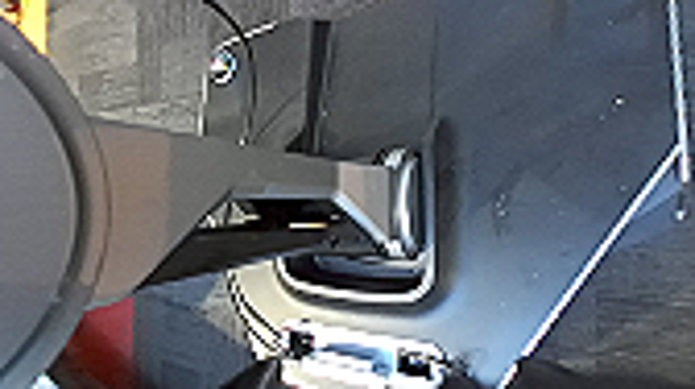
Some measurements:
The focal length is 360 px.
Relative to the camera, point (469, 337) is deeper than point (26, 279) by 29.0 centimeters.
Between point (490, 300) and point (349, 35), the nearer to the camera turns out to be point (490, 300).
Seen from the camera, point (370, 353) lies at a depth of 44.6 centimeters.
Point (606, 35) and point (490, 300) sit about 30.3 centimeters from each other.
The depth of point (606, 35) is 37.3 centimeters.
As the crow flies, point (349, 35) to point (469, 337) is 47.0 centimeters.
From the look of it, point (275, 51) is 59.3 centimeters from the camera.
